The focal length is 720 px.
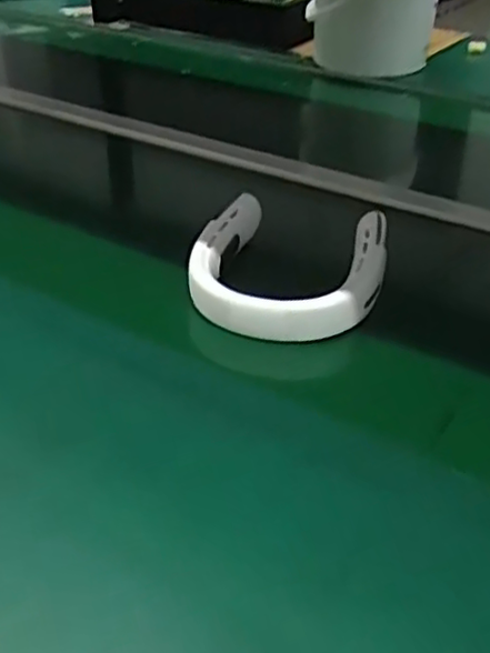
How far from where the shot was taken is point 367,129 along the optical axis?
145.8 cm

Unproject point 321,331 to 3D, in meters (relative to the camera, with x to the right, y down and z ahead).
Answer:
(0.071, 0.005, 0.672)

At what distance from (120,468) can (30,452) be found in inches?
2.82

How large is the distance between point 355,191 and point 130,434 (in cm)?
59.2

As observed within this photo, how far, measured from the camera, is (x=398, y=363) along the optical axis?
0.639 m

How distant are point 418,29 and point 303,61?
213 millimetres

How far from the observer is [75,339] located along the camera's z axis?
25.29 inches

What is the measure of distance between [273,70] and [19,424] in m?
1.088

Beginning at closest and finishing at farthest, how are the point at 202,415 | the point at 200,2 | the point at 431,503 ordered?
the point at 431,503 → the point at 202,415 → the point at 200,2

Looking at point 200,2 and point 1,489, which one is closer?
point 1,489

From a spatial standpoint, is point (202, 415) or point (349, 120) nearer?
point (202, 415)

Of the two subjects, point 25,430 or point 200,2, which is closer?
point 25,430

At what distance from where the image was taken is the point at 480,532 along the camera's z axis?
487mm

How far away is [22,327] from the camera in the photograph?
65.5 centimetres

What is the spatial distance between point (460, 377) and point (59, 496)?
35.3 cm

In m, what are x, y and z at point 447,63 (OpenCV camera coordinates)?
(0.403, -0.521, 1.500)

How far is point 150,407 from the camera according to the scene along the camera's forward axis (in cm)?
58.3

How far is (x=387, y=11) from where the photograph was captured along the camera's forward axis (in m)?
1.322

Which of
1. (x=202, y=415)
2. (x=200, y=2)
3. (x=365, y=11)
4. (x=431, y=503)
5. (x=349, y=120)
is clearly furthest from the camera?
(x=200, y=2)

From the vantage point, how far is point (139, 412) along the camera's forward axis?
0.579 metres

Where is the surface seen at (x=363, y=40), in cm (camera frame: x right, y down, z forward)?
(21.5, -51.6, 136.4)

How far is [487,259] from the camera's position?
157.3 centimetres

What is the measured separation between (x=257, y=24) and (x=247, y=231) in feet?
3.193
